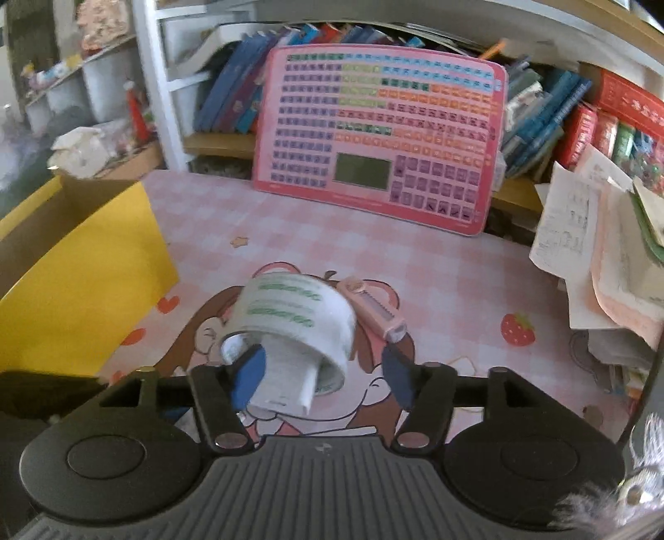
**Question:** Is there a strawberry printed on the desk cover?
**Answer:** Yes, a red one.

**Question:** What's the camera depth reading for point [576, 371]? Round it.
**Answer:** 20 cm

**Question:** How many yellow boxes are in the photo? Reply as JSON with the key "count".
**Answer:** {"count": 1}

**Question:** What's the distance to the tape roll near [291, 311] from the camera position? Round it.
**Answer:** 16 cm

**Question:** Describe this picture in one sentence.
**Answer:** A black gripper reaches over a desk with a pink checked cover, where a white roll with green print lies near a small pink object, with a yellow box, a pink chart board, books and stacked papers around them.

